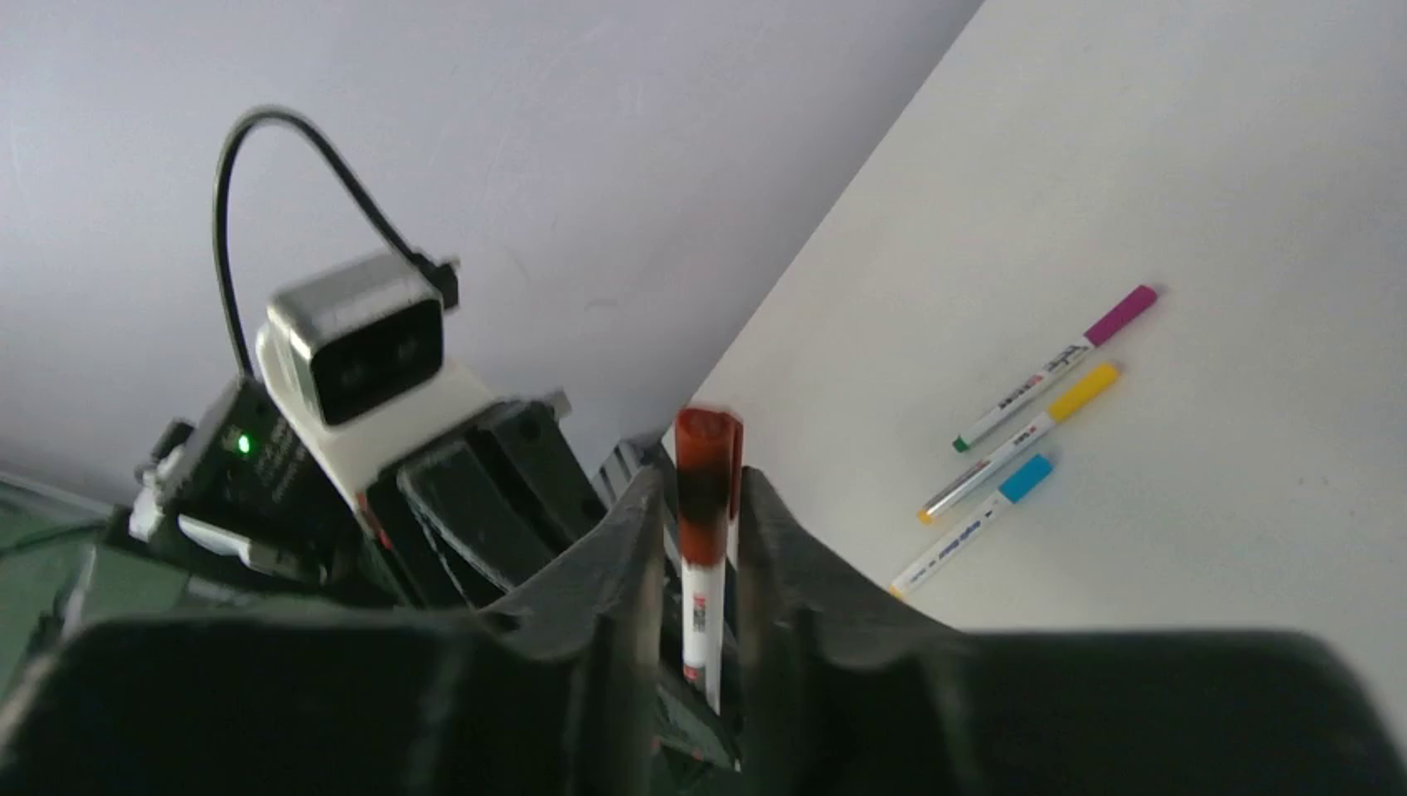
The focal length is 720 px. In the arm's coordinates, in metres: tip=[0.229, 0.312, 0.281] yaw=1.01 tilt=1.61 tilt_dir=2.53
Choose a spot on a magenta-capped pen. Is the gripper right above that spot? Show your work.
Magenta-capped pen: at (1140, 299)
Going straight down, the gripper lands at: (1245, 744)
Offset right in the picture ≈ 0.053 m (measured parallel to the ground, though from here the point appears left of the landing spot)
Offset up in the picture ≈ 0.221 m
Picture right, in the arm's axes = (cos(yaw), sin(yaw)) = (cos(1.01), sin(1.01)) = (0.532, 0.847)
Picture up, in the arm's axes = (-sin(yaw), cos(yaw)) = (-0.847, 0.532)
Move = offset right × picture right + offset up × picture up = 0.053 × (0.532, 0.847) + 0.221 × (-0.847, 0.532) = (-0.159, 0.162) m
Target = tip + move = (0.229, 0.312) + (-0.159, 0.162) = (0.070, 0.474) m
Length of the move = √((-0.159)² + 0.162²) = 0.227 m
Lined up (within 0.02 m)? 0.227 ≥ 0.02, so no
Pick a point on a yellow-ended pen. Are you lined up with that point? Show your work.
Yellow-ended pen: at (1100, 377)
Going straight down, the gripper lands at: (1245, 744)
Offset right in the picture ≈ 0.016 m (measured parallel to the ground, though from here the point appears left of the landing spot)
Offset up in the picture ≈ 0.187 m
Picture right, in the arm's axes = (cos(yaw), sin(yaw)) = (cos(1.01), sin(1.01)) = (0.532, 0.847)
Picture up, in the arm's axes = (-sin(yaw), cos(yaw)) = (-0.847, 0.532)
Move = offset right × picture right + offset up × picture up = 0.016 × (0.532, 0.847) + 0.187 × (-0.847, 0.532) = (-0.150, 0.113) m
Target = tip + move = (0.229, 0.312) + (-0.150, 0.113) = (0.079, 0.425) m
Length of the move = √((-0.150)² + 0.113²) = 0.188 m
Lined up (within 0.02 m)? 0.188 ≥ 0.02, so no
